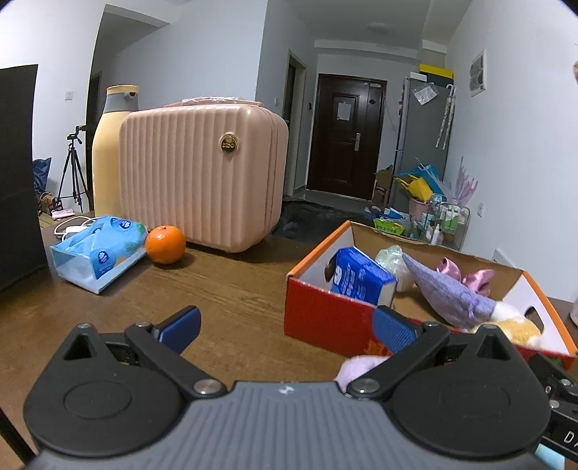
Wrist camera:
What's the camera depth reading for the pink satin bow at (473, 277) in metres? -> 0.322 metres
Report the depth value at the purple knitted cloth at (448, 293). I need it in metres. -> 0.270 metres
Find the depth of the pink ribbed case at (202, 174). I need it in metres. -> 0.391 metres
